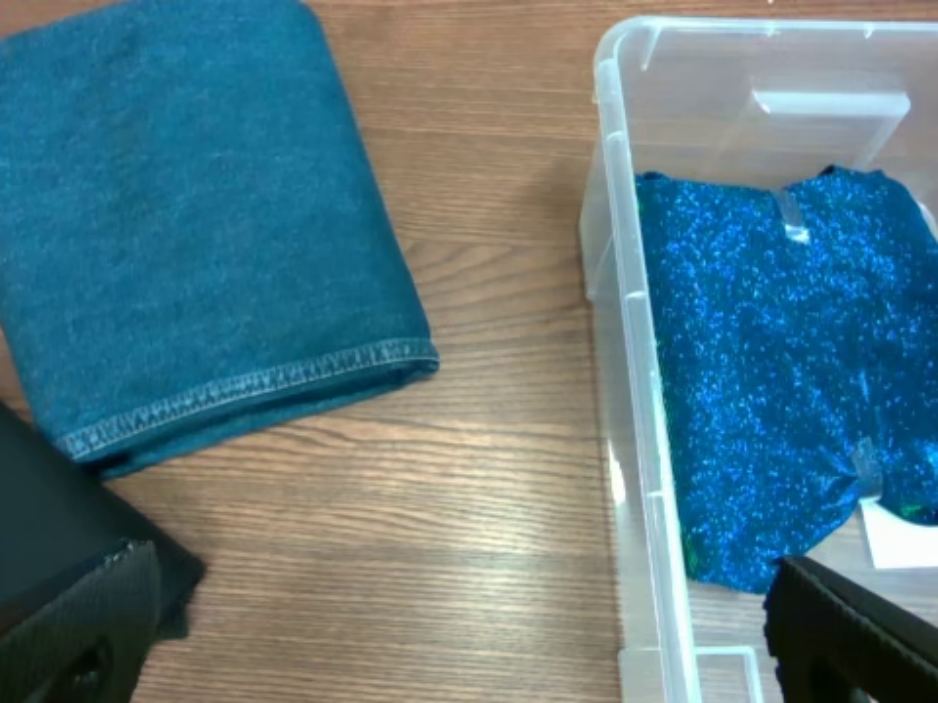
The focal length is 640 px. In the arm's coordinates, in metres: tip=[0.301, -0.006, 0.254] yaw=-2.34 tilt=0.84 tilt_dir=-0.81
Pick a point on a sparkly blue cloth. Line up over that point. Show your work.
Sparkly blue cloth: at (837, 391)
Going straight down, the gripper lands at: (434, 598)
Error right in the image ~ 0.207 m
Error up in the image ~ 0.102 m
Image right, in the arm's axes = (cos(yaw), sin(yaw)) = (cos(-2.34), sin(-2.34)) = (-0.696, -0.718)
Image up, in the arm's axes = (-sin(yaw), cos(yaw)) = (0.718, -0.696)
Move = error right * image right + error up * image up = 0.207 * (-0.696, -0.718) + 0.102 * (0.718, -0.696) = (-0.071, -0.220) m
New position = tip + move = (0.301, -0.006) + (-0.071, -0.220) = (0.230, -0.226) m
Distance to move = sqrt((-0.071)**2 + (-0.220)**2) = 0.231 m
Already lined up (within 0.02 m)? 0.231 >= 0.02, so no
